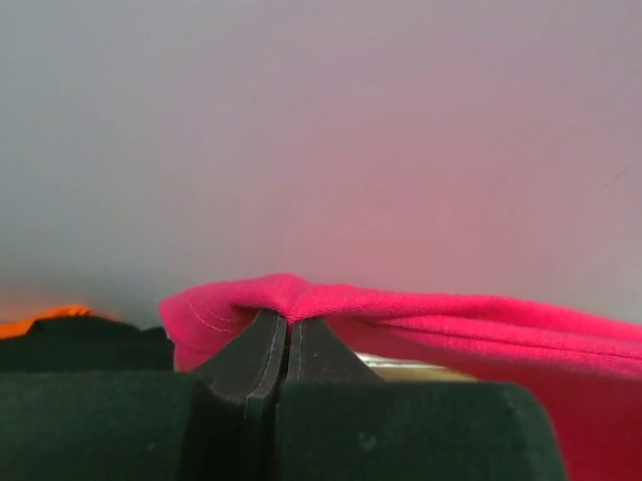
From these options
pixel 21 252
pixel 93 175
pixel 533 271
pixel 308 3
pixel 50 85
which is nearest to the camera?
pixel 308 3

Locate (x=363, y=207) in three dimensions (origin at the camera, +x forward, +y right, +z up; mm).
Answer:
(374, 36, 28)

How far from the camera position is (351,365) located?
0.082 m

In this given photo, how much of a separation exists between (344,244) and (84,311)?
0.989 ft

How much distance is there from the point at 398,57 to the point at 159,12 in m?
0.139

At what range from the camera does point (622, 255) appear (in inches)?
18.62

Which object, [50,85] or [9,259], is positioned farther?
[9,259]

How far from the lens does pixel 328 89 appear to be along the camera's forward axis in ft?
0.916

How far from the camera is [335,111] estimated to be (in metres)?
0.293

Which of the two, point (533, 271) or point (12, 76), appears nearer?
point (12, 76)

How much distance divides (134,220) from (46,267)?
121 millimetres

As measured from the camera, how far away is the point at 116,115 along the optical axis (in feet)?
0.921

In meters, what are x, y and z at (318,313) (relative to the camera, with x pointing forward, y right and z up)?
(0.118, -0.001, -0.019)

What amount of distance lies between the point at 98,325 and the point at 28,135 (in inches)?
9.68

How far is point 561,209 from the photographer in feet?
1.308

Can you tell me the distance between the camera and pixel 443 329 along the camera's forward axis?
0.136 m

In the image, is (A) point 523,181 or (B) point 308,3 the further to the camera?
(A) point 523,181

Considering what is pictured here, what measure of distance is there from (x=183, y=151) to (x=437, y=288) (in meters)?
0.318

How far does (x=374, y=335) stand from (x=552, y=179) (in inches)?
11.77

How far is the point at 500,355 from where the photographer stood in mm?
136

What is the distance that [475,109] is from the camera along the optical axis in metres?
0.301

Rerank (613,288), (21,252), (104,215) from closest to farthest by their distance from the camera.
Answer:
(104,215) < (21,252) < (613,288)

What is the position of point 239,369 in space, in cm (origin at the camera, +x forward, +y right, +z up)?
(7.9, -1.5, -2.4)
